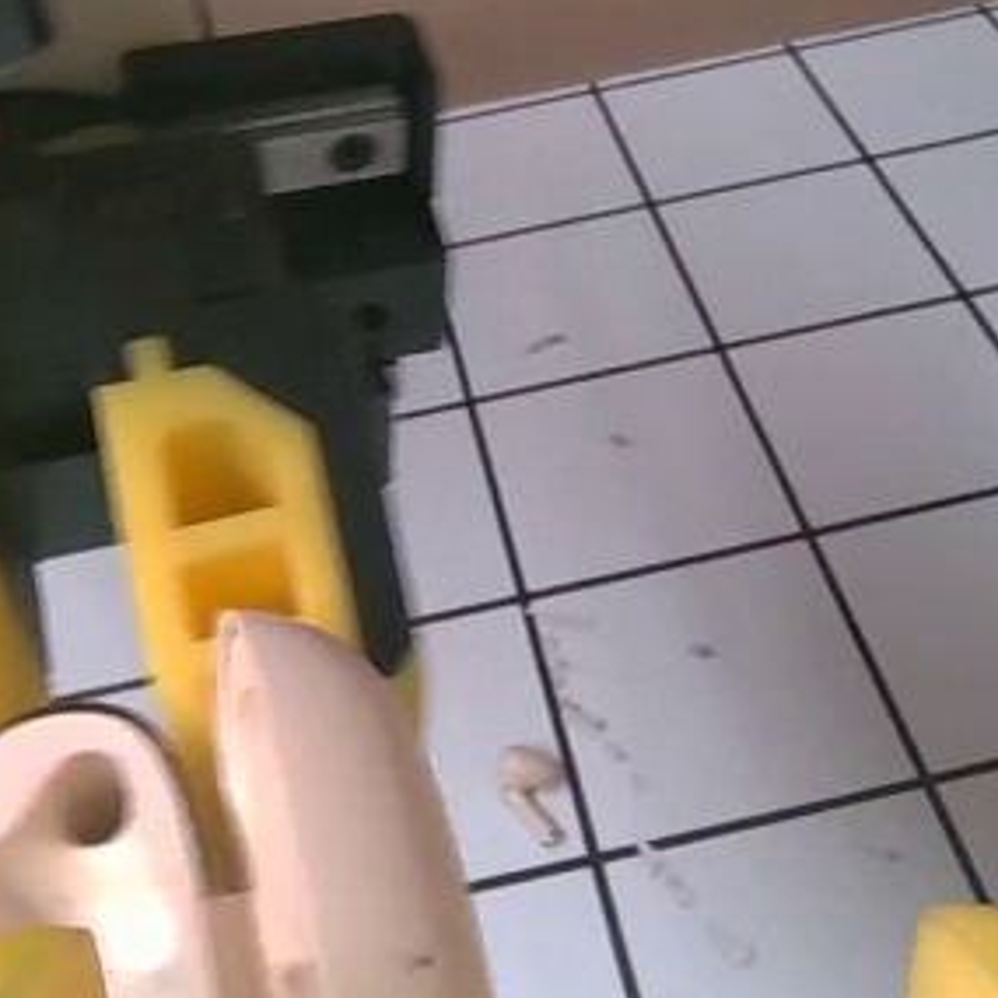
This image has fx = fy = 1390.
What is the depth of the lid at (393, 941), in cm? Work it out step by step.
Real size ≈ 1.6 cm
Edges: (265, 968), (474, 925)
Size in the image = √((474 − 265)² + (968 − 925)²) = 213 px
Distance = focal length × real size / size in the image = 1390 × 1.6 / 213 = 10.4 cm
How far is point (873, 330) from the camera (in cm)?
53.8
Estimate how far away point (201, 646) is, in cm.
12.7
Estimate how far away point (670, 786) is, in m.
0.414
